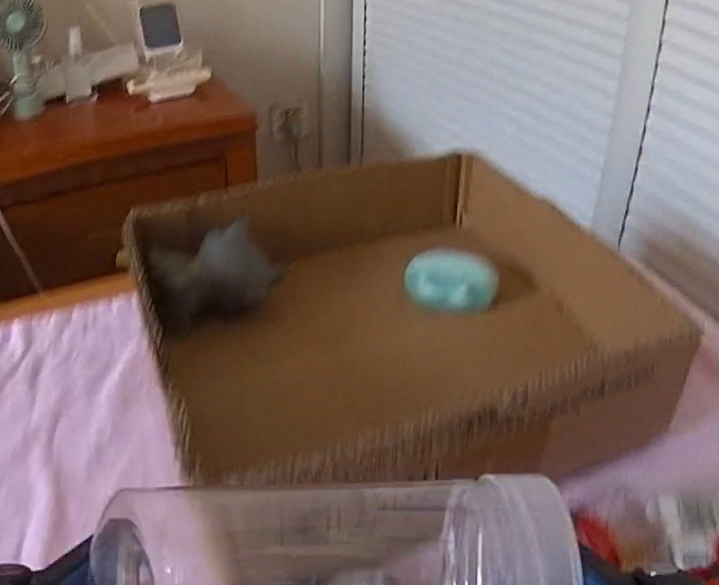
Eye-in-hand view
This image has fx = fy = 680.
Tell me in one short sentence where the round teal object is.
The round teal object is inside the open cardboard box.
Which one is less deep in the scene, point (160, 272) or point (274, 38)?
point (160, 272)
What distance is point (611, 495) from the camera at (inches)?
12.6 inches
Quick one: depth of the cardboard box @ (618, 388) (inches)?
11.7 inches
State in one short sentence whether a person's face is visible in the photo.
No, there is no face visible in the photo.
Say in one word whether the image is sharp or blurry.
Blurry
